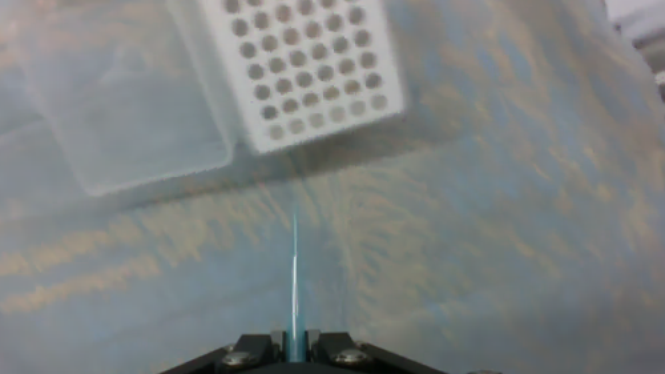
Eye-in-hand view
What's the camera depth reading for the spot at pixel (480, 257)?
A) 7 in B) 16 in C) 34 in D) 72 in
B
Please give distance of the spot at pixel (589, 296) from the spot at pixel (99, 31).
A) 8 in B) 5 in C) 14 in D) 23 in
C
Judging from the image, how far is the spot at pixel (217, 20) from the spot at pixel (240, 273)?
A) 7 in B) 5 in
A
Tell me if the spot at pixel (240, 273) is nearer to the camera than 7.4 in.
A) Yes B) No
B
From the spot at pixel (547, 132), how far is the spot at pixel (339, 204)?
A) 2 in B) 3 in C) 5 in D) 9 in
C
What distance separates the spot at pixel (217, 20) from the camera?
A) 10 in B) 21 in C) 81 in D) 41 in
A
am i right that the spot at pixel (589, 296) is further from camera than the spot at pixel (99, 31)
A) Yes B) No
A
